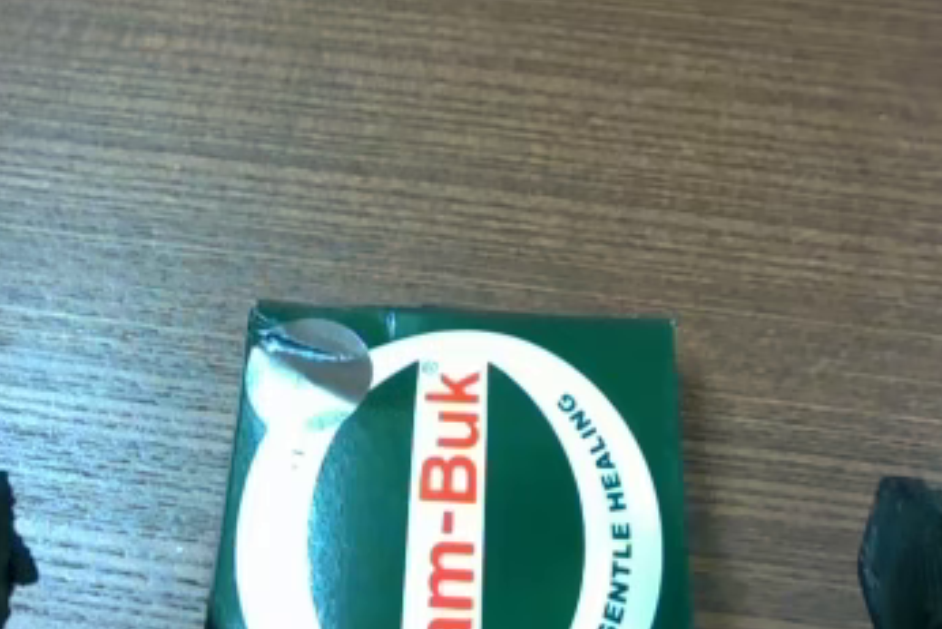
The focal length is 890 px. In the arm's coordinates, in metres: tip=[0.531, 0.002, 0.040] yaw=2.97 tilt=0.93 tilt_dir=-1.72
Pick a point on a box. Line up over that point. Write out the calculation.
Box: at (453, 565)
Going straight down, the gripper lands at: (440, 546)
Gap right in the picture ≈ 0.002 m
Gap up in the picture ≈ -0.002 m
Picture right, in the arm's axes = (cos(yaw), sin(yaw)) = (cos(2.97), sin(2.97)) = (-0.985, 0.171)
Picture up, in the arm's axes = (-sin(yaw), cos(yaw)) = (-0.171, -0.985)
Move = gap right × picture right + gap up × picture up = 0.002 × (-0.985, 0.171) + (-0.002) × (-0.171, -0.985) = (-0.002, 0.002) m
Target = tip + move = (0.531, 0.002) + (-0.002, 0.002) = (0.529, 0.004) m
Distance to move = √((-0.002)² + 0.002²) = 0.003 m
Lined up before moving (within 0.02 m)? 0.003 < 0.02, so yes
